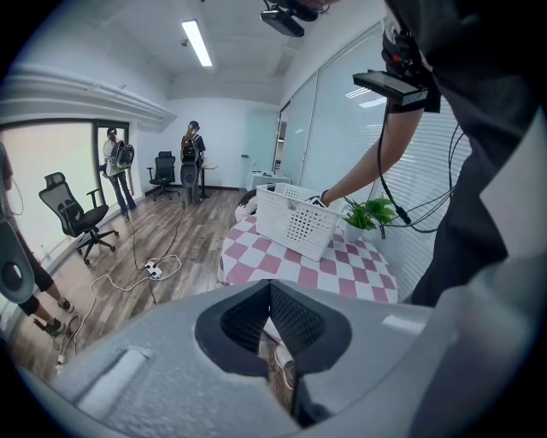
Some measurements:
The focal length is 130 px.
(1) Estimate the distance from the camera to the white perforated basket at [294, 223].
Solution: 0.472 m.
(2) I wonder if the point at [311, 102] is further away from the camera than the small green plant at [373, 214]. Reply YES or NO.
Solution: YES.
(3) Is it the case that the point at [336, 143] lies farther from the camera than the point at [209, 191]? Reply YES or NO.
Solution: NO.
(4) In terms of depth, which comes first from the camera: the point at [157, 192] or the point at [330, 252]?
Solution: The point at [330, 252].
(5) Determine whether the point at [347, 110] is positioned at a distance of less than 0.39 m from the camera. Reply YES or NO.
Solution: NO.
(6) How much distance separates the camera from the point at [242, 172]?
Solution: 3.576 m.
